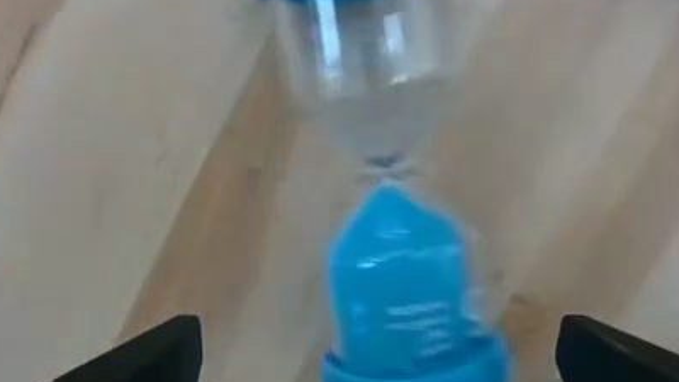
Give me the in-plane correction for aiming the gripper at the blue sand timer near (396, 253). Measure in cm.

0.1cm to the right, then 1.8cm up

